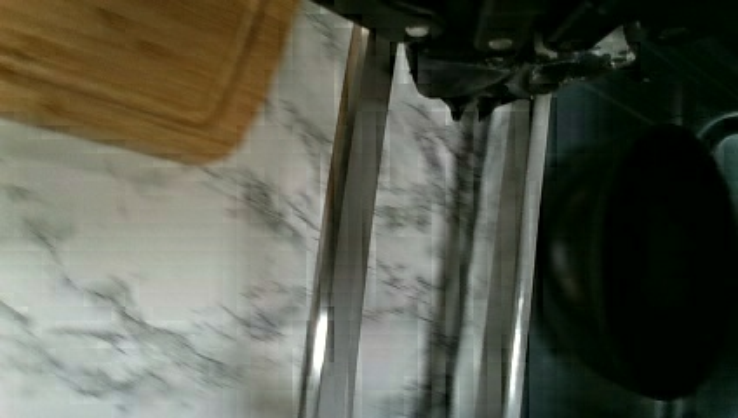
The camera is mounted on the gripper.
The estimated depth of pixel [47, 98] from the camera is 22 centimeters.
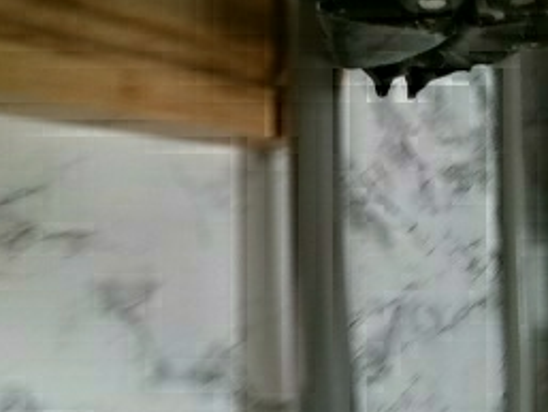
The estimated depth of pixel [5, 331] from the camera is 15 centimeters.
